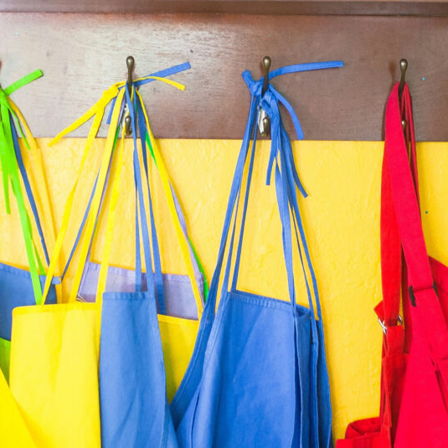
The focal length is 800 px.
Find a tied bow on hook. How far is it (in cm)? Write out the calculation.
Position in the image: (276, 123)
Opposite edges: (268, 58), (291, 197)
Size in the image = sqrt((291 - 268)^2 + (197 - 58)^2) = 141 px
Real size ≈ 26.9 cm
Depth = focal length * real size / size in the image = 800 * 26.9 / 141 = 152.6 cm
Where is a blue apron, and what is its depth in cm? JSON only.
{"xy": [136, 355], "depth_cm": 145.7}
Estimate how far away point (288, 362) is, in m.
1.49
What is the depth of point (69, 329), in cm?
144.8
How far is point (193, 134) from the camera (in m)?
1.55
